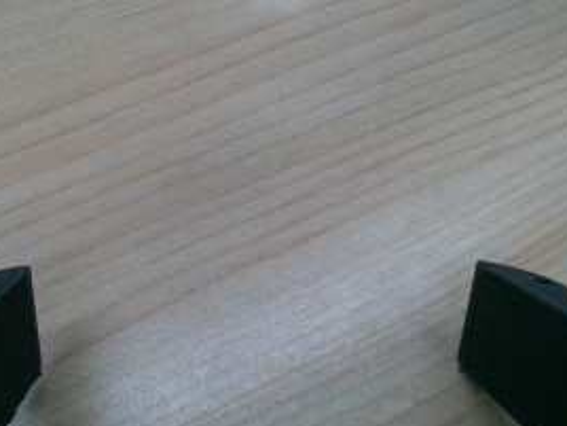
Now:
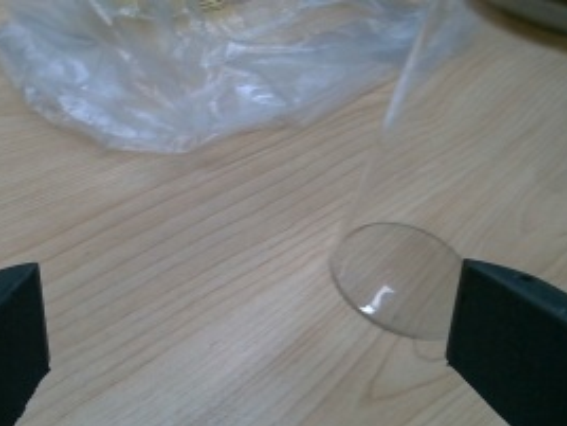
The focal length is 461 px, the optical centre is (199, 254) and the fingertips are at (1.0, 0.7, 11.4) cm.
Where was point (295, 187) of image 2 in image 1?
[553, 12]
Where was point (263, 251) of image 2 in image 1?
[496, 99]
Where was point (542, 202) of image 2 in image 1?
out of view
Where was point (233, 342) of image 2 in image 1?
[446, 224]
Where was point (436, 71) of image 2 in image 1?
out of view
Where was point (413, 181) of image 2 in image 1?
out of view
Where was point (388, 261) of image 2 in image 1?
out of view
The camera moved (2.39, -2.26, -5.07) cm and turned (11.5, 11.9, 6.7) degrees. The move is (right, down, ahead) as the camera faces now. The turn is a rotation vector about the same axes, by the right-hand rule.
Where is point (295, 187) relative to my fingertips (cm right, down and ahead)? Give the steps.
Match in image 1: (553, 12)
Lens distortion: small
Corrected for the turn = (553, 12) rotated by (-11.5, -11.9, -6.7) degrees = (381, 113)
Disparity in x = 381 - 295 = 86 px
Pixels from centre = 381 - 199 = 182 px
Depth = (focal length * move right - pixels from centre * move ahead) / disparity = (461 * 2.39 - 182 * (-5.07)) / 86 = (1101.79 - (-922.74)) / 86 = 2024.53 / 86 = 23.5 cm
Right of the camera = (x - centre x) * depth / focal length = (295 - 199) * 23.5 / 461 = 4.9 cm
Down from the camera = (y - centre y) * depth / focal length = (187 - 254) * 23.5 / 461 = -3.4 cm
From the fingertips = (right, down, depth) - fingertips = (4.9, -3.4, 23.5) - (1.0, 0.7, 11.4) = (3.9, -4.1, 12.1) cm
Would closing now pinch that exact spot? no
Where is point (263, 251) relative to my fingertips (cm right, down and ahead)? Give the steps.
Match in image 1: (496, 99)
Lens distortion: small
Corrected for the turn = (496, 99) rotated by (-11.5, -11.9, -6.7) degrees = (353, 183)
Disparity in x = 353 - 263 = 90 px
Pixels from centre = 353 - 199 = 154 px
Depth = (focal length * move right - pixels from centre * move ahead) / disparity = (461 * 2.39 - 154 * (-5.07)) / 90 = (1101.79 - (-780.78)) / 90 = 1882.57 / 90 = 20.9 cm
Right of the camera = (x - centre x) * depth / focal length = (263 - 199) * 20.9 / 461 = 2.9 cm
Down from the camera = (y - centre y) * depth / focal length = (251 - 254) * 20.9 / 461 = -0.1 cm
From the fingertips = (right, down, depth) - fingertips = (2.9, -0.1, 20.9) - (1.0, 0.7, 11.4) = (1.9, -0.8, 9.5) cm
Would closing now pinch that exact spot? no
